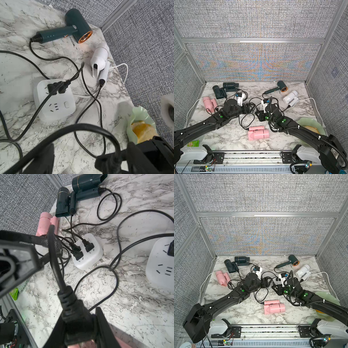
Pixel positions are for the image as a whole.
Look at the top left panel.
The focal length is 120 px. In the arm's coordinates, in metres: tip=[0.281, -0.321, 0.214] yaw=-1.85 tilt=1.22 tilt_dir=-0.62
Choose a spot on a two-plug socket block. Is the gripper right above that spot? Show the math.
Two-plug socket block: pixel (55, 99)
Spot straight below the gripper: (16, 159)
Offset right in the picture: about 0.041 m
Offset up in the picture: about 0.117 m
Picture right, in the arm's axes = (cos(yaw), sin(yaw)) = (cos(-1.85), sin(-1.85)) = (-0.276, -0.961)
Picture up, in the arm's axes = (-sin(yaw), cos(yaw)) = (0.961, -0.276)
Move = offset right * picture right + offset up * picture up = 0.041 * (-0.276, -0.961) + 0.117 * (0.961, -0.276) = (0.101, -0.072) m
Goal = tip + move = (0.281, -0.321) + (0.101, -0.072) = (0.382, -0.393) m
Length of the move = sqrt(0.101^2 + (-0.072)^2) = 0.124 m
Lined up (within 0.02 m)? 0.124 >= 0.02, so no
